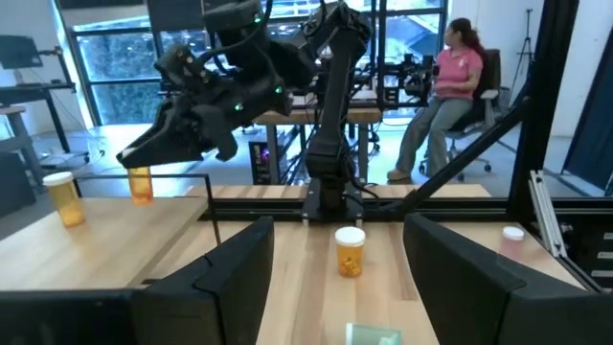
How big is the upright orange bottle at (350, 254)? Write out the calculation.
Physical size ≈ 7.8 cm
Edges: (350, 226), (350, 277)
Size in the image = 277 - 226 = 51 px
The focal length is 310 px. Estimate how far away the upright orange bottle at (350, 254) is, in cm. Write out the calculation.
Depth = focal length · physical size / size in the image = 310 · 7.8 / 51 = 47.4 cm
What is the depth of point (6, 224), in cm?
236.9
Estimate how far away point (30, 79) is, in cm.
342.0
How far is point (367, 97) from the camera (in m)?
2.11
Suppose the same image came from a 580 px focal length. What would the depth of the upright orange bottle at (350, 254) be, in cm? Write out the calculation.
Depth = focal length · physical size / size in the image = 580 · 7.8 / 51 = 88.7 cm
